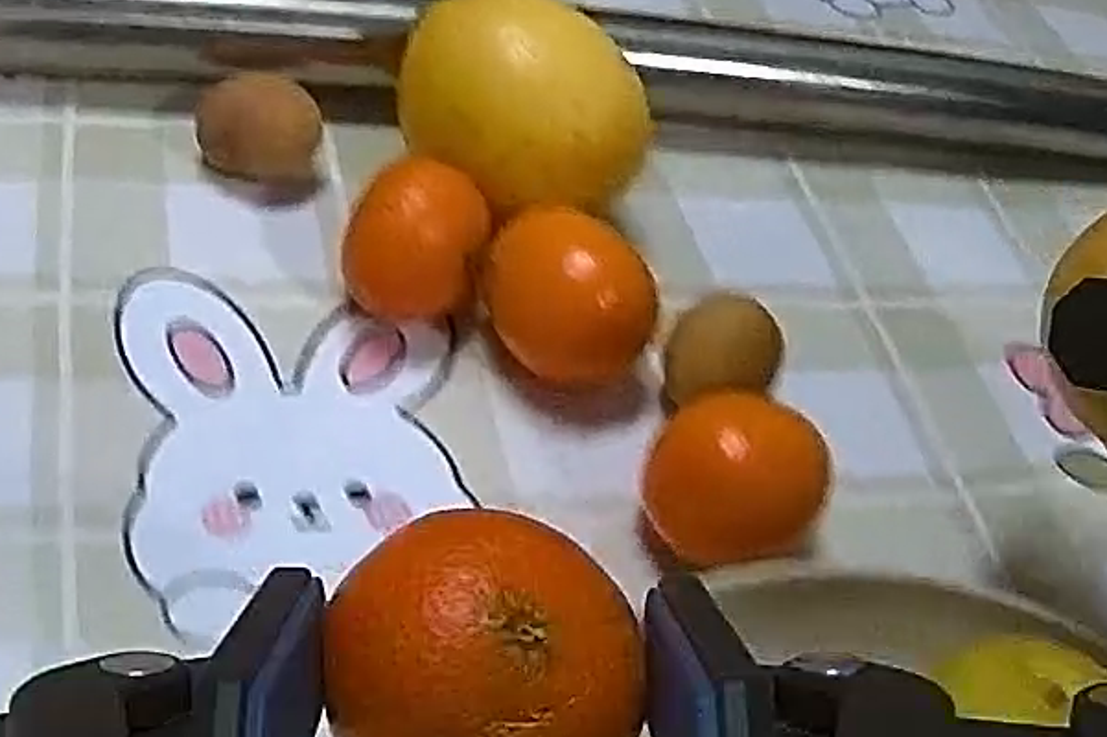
Is the big yellow fruit at x=518, y=89 more than 1 in wide, edge to edge?
=> Yes.
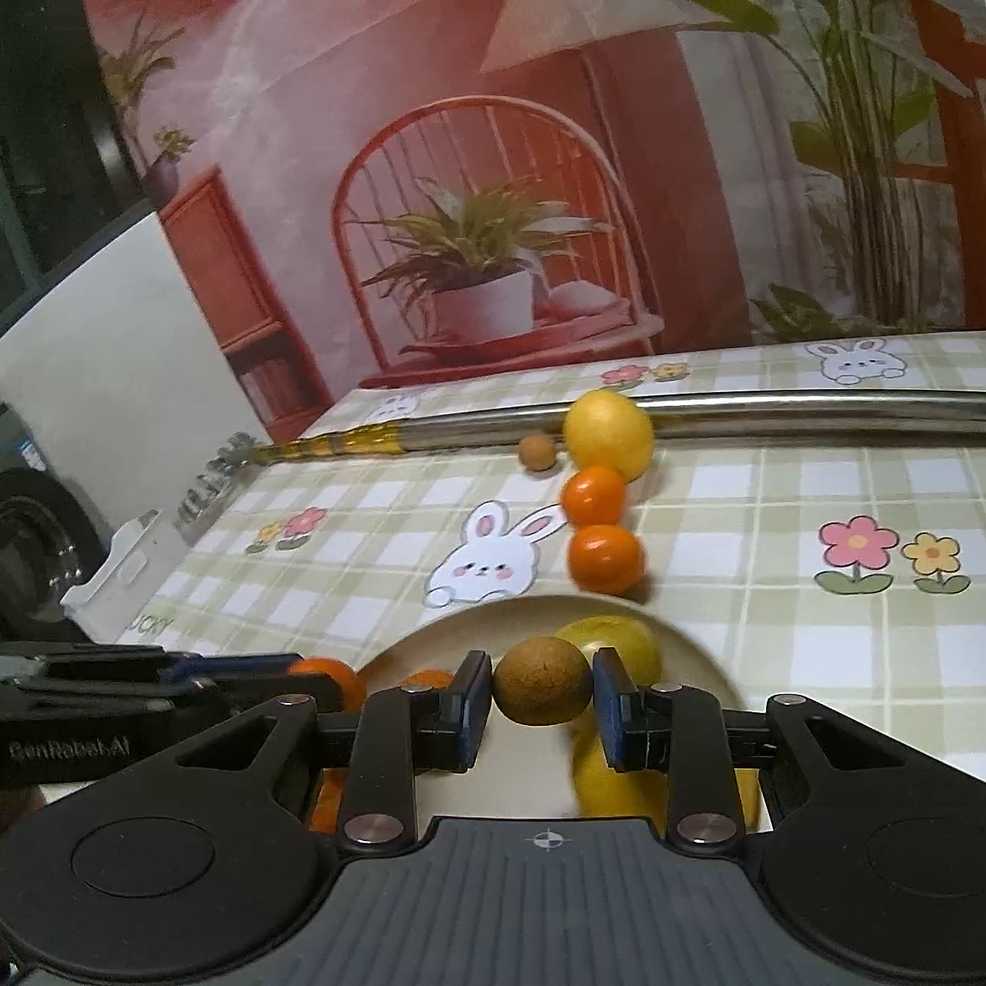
Is the lemon at x=607, y=429 more than 1 in wide, edge to edge?
=> Yes.
